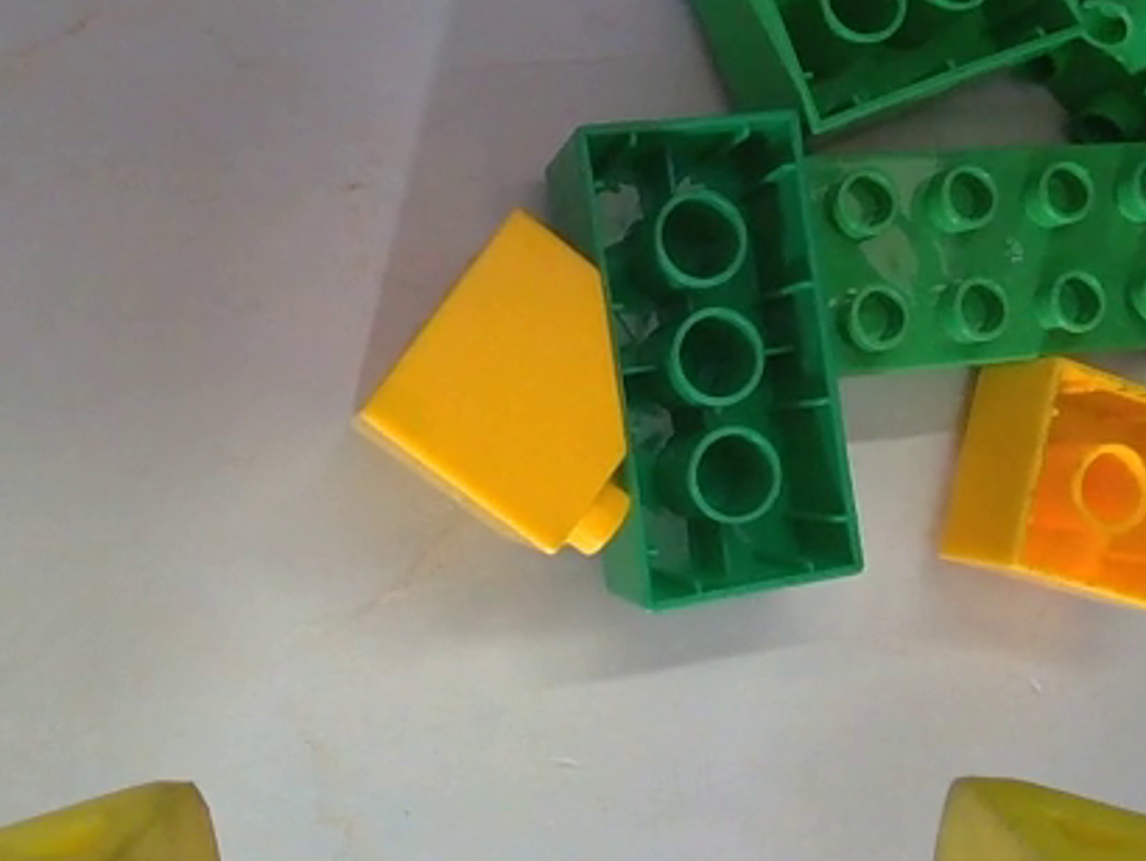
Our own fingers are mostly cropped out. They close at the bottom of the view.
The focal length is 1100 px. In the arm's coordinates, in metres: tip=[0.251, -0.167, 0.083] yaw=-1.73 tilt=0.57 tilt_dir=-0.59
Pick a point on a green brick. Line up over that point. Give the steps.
Green brick: pixel (711, 364)
Where the gripper would land: (454, 698)
Offset right in the picture ≈ 0.033 m
Offset up in the picture ≈ 0.047 m
Picture right, in the arm's axes = (cos(yaw), sin(yaw)) = (cos(-1.73), sin(-1.73)) = (-0.159, -0.987)
Picture up, in the arm's axes = (-sin(yaw), cos(yaw)) = (0.987, -0.159)
Move = offset right · picture right + offset up · picture up = 0.033 · (-0.159, -0.987) + 0.047 · (0.987, -0.159) = (0.041, -0.040) m
Goal = tip + move = (0.251, -0.167) + (0.041, -0.040) = (0.292, -0.207) m
Length of the move = √(0.041² + (-0.040)²) = 0.057 m
Lined up already (within 0.02 m)? 0.057 ≥ 0.02, so no
